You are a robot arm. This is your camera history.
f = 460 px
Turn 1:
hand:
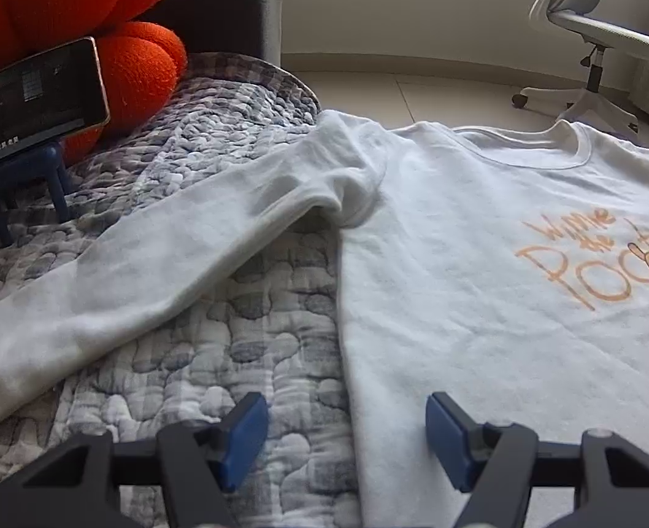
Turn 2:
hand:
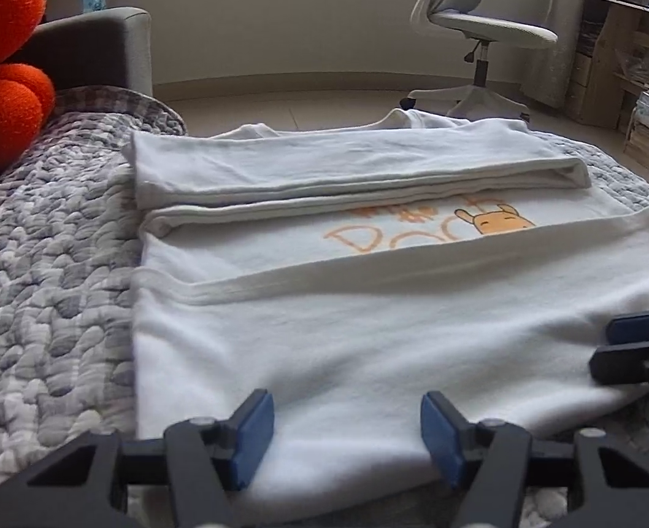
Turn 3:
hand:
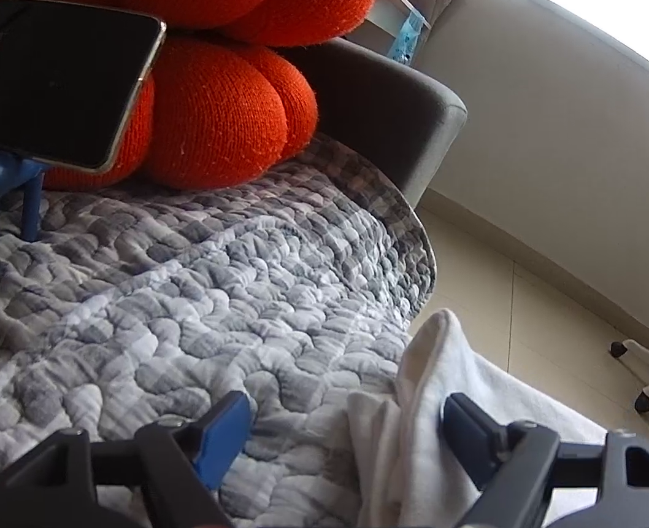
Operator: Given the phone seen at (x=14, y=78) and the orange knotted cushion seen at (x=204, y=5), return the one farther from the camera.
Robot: The orange knotted cushion.
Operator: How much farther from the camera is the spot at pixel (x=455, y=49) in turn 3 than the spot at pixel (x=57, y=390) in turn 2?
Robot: 1567mm.
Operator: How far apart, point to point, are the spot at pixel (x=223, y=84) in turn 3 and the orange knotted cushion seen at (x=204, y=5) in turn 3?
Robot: 55mm.
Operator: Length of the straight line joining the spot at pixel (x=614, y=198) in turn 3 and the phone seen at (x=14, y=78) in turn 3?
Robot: 2025mm.
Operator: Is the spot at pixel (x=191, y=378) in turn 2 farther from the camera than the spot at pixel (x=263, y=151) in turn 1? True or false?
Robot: False.
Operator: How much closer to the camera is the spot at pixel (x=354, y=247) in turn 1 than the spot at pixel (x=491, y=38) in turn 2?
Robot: 1207mm.
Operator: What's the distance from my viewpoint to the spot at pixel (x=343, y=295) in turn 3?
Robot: 305mm.
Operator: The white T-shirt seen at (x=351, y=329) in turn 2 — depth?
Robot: 200mm.
